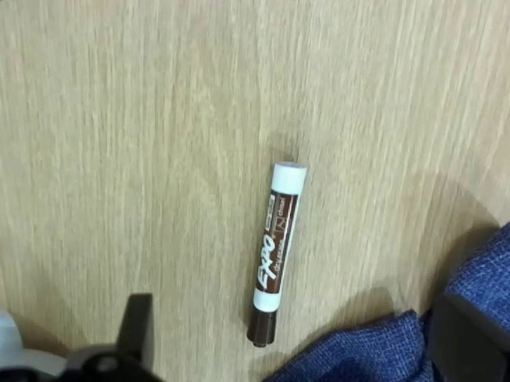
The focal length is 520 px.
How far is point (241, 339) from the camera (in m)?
0.345
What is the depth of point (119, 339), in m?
0.130
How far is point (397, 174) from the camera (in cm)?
30.6
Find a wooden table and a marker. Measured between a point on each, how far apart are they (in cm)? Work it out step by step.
Wooden table: pixel (57, 175), depth ~ 30.0 cm
Marker: pixel (277, 245), depth ~ 30.0 cm
Gap across the image ~ 13.4 cm
Depth gap = 30.0 - 30.0 = 0.0 cm
Total distance = sqrt(gap across the image**2 + depth gap**2) = sqrt(13.4**2 + 0.0**2) = 13.4 cm
